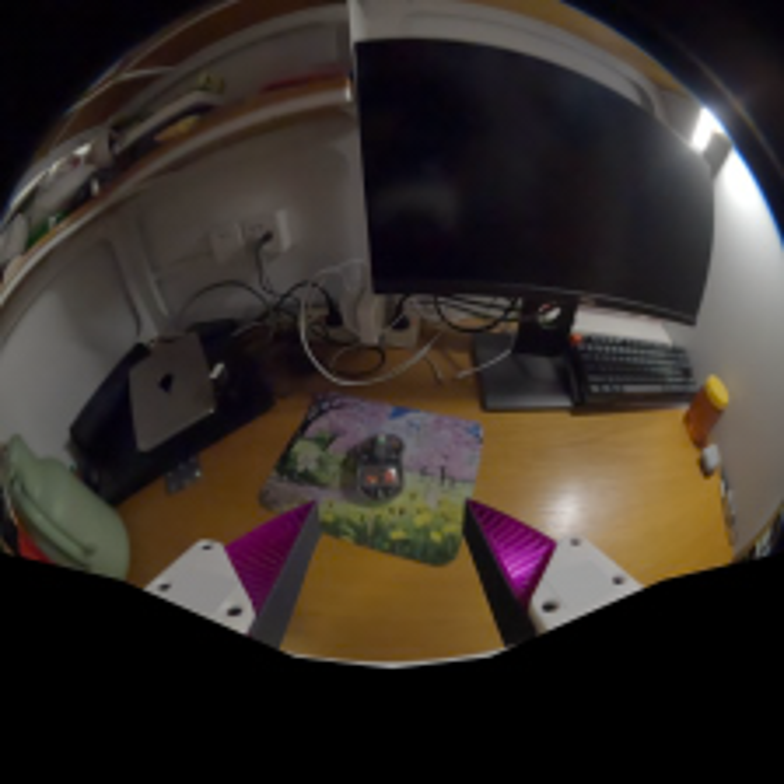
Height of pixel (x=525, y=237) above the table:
25.8 cm
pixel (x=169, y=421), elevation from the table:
4.7 cm
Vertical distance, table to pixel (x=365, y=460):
3.2 cm
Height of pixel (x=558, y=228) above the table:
27.6 cm
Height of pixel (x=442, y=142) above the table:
36.1 cm
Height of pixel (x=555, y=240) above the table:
26.0 cm
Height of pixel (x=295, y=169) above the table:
33.3 cm
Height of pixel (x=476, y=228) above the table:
26.3 cm
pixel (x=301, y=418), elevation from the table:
0.0 cm
